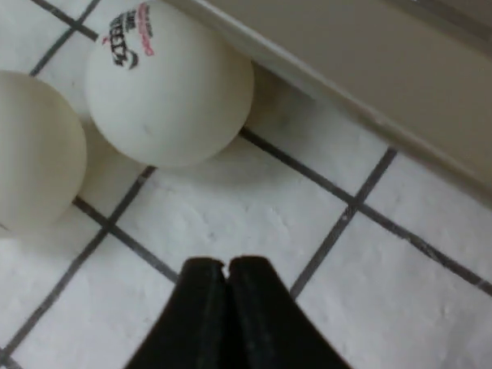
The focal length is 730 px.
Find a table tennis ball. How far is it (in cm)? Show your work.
Location: (170, 81)
Opposite edges: (96, 47), (235, 135)
Size in pixels = √((235 − 96)² + (135 − 47)²) = 165 px
Real size ≈ 4.0 cm
Depth = focal length × real size / size in pixels = 730 × 4.0 / 165 = 17.7 cm
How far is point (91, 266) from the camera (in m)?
0.18
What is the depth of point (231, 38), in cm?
9.9
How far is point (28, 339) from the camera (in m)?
0.18
